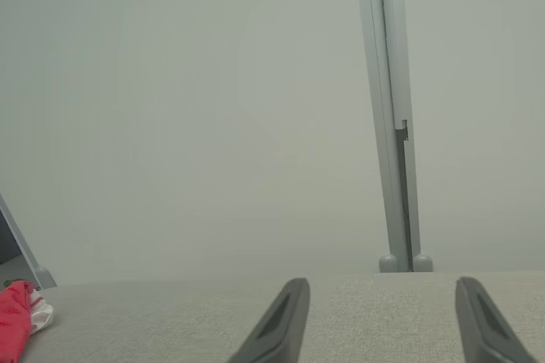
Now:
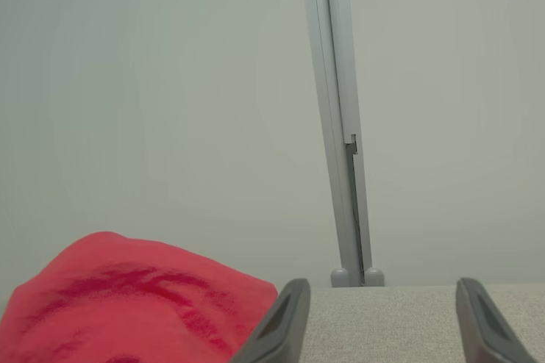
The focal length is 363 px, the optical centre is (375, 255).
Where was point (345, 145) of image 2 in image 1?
[395, 131]
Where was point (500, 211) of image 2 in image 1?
out of view
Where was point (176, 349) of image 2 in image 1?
hidden
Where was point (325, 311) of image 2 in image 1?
[385, 294]
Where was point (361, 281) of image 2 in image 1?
[409, 267]
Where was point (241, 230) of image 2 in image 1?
[292, 217]
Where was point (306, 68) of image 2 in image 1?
[357, 55]
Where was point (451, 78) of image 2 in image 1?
[506, 58]
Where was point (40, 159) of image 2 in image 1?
[108, 151]
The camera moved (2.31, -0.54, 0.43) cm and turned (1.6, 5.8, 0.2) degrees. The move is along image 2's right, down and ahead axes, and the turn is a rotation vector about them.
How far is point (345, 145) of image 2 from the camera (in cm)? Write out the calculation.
Match in image 1: (395, 131)
Lens distortion: small
Corrected for the turn = (395, 131) rotated by (-1.6, -5.8, -0.2) degrees = (358, 142)
Shift in x = 358 − 345 = 13 px
Pixels from centre = 358 − 375 = -17 px
Depth = (focal length × move right − pixels from centre × move ahead) / shift = (363 × 2.31 − (-17) × 0.43) / 13 = (838.53 − (-7.31)) / 13 = 845.84 / 13 = 65.1 cm
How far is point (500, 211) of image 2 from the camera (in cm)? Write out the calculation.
Match in image 1: out of view, so can't triangulate
Depth ≈ 66.3 cm
